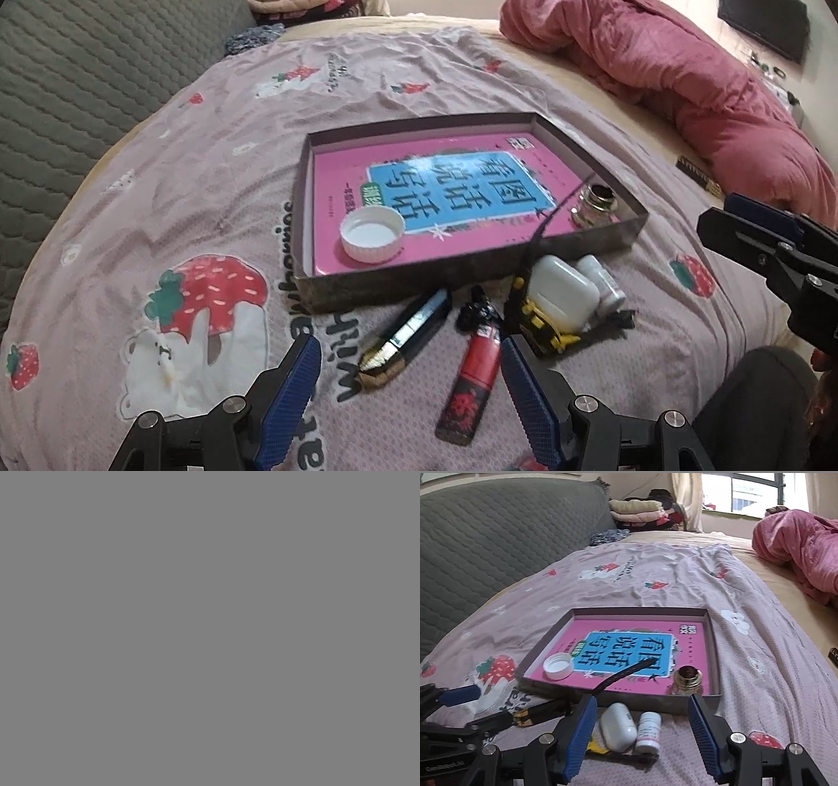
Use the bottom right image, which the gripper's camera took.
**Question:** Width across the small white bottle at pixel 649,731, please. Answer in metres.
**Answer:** It's about 0.025 metres across.

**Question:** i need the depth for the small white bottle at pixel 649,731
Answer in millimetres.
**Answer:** 214 millimetres, roughly.

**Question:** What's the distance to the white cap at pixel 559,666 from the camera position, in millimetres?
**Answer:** 313 millimetres.

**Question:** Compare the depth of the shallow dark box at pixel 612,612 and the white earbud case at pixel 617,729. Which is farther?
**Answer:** Probably the shallow dark box.

